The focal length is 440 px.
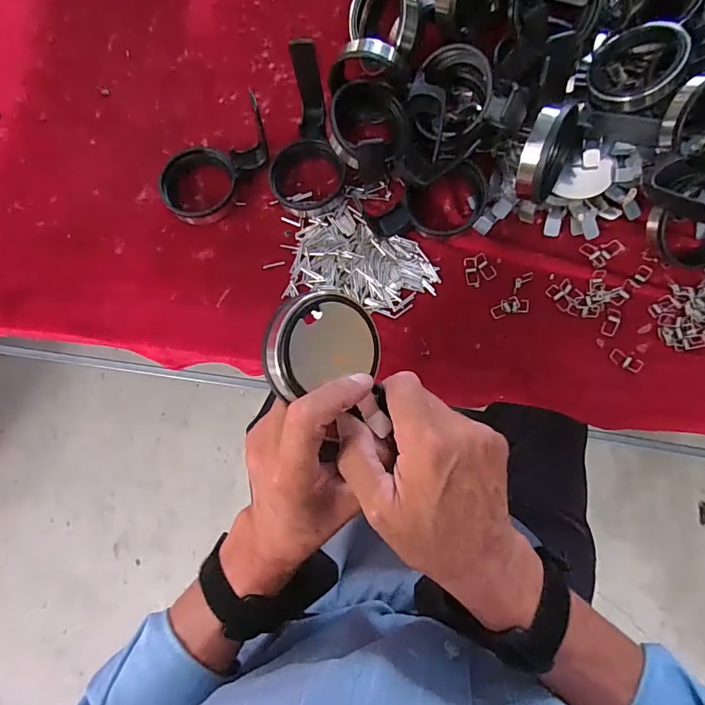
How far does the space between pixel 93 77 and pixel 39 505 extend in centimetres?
101.8

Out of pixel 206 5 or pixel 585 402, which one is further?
pixel 206 5

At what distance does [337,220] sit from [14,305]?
0.32 meters

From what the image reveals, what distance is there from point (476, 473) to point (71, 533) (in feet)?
3.80

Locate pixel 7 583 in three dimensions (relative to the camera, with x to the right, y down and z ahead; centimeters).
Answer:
(-80.6, 54.0, 103.1)

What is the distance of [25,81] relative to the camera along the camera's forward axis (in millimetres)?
463

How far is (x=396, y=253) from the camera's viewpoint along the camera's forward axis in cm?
40.0

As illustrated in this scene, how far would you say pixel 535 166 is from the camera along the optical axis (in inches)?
12.78

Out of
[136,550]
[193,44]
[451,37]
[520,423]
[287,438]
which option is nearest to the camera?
[287,438]

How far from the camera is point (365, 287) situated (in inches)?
15.58

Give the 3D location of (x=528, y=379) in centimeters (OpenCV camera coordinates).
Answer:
(15.0, 2.3, 37.5)

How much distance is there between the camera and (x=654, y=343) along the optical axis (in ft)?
1.20

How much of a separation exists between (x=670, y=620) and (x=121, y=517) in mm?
1233

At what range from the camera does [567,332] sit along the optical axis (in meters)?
0.38

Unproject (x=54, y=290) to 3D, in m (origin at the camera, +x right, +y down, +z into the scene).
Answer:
(-0.283, -0.059, 0.419)

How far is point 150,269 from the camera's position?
418 mm

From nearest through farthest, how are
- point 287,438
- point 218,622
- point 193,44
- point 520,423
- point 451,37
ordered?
point 287,438 → point 218,622 → point 451,37 → point 193,44 → point 520,423

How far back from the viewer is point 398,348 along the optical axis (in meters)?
0.39

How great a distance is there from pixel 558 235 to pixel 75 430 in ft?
3.83

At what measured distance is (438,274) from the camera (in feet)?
1.30

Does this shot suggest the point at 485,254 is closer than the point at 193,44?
Yes

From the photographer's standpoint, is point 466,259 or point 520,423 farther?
point 520,423

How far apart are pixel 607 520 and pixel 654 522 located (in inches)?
3.57
